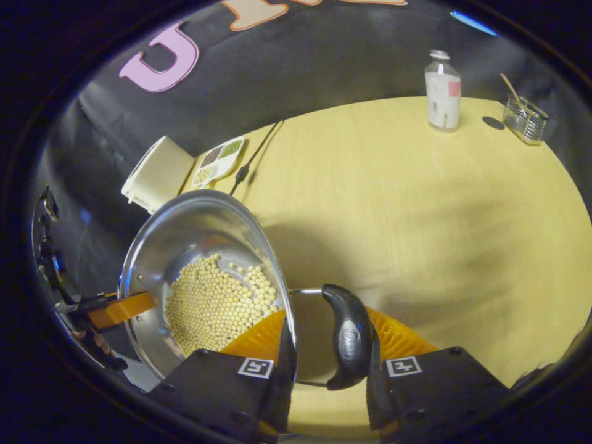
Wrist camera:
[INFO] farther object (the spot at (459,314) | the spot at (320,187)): spot at (320,187)
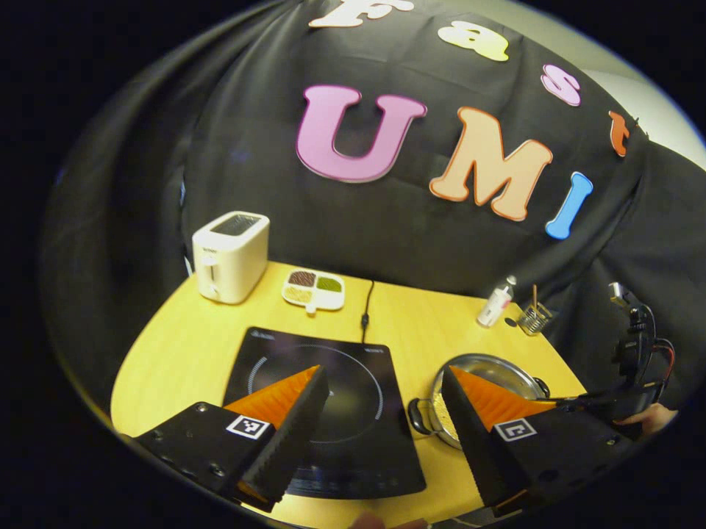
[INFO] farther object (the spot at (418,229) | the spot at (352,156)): spot at (418,229)
